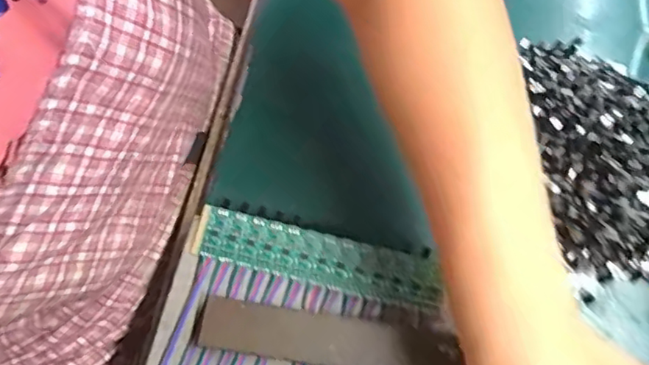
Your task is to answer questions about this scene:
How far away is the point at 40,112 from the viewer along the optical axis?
0.825ft

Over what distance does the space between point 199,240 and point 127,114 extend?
0.344ft

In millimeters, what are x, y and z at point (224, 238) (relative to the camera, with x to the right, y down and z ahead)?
(-65, 36, 371)

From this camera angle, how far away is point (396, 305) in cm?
35.6

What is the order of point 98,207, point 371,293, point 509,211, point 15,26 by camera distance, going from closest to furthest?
point 15,26, point 509,211, point 98,207, point 371,293

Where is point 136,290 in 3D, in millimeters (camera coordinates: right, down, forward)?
(-141, 81, 431)

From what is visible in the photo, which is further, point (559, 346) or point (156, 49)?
point (156, 49)

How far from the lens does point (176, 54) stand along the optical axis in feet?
1.004

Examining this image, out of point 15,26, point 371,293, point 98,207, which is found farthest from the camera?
point 371,293

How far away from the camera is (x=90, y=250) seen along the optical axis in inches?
13.27

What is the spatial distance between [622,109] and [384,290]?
20.6 centimetres

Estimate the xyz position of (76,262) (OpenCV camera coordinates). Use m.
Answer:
(-0.142, 0.046, 0.329)

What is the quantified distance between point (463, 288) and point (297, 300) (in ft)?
0.424

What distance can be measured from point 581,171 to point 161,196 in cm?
27.7

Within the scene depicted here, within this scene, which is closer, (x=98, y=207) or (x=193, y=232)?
(x=98, y=207)

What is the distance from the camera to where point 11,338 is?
1.329ft

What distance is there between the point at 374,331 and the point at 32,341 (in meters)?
0.253

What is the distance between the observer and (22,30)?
23.7 cm

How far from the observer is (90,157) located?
0.971 feet

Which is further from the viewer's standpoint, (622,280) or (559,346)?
(622,280)

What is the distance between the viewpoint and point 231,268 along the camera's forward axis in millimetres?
367

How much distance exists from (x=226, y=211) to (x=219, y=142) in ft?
0.216

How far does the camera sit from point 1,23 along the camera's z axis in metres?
0.230
